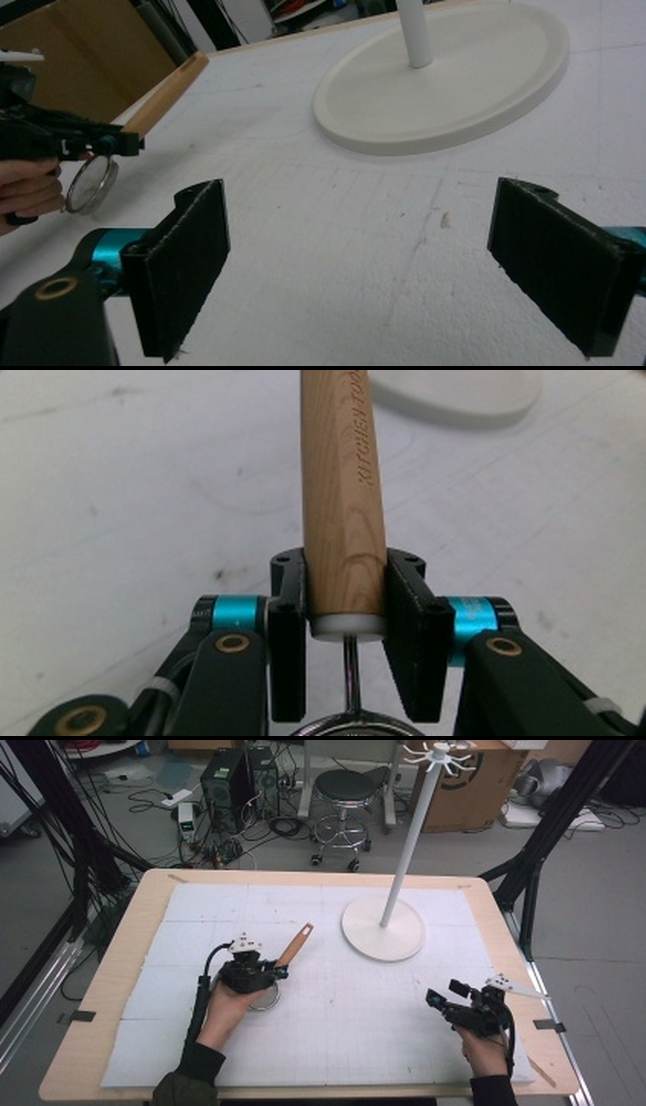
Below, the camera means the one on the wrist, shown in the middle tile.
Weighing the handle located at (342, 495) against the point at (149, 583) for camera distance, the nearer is the handle located at (342, 495).
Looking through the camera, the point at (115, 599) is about five inches away.
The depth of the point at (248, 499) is seven inches.
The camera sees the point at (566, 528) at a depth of nine inches.
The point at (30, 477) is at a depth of six inches.
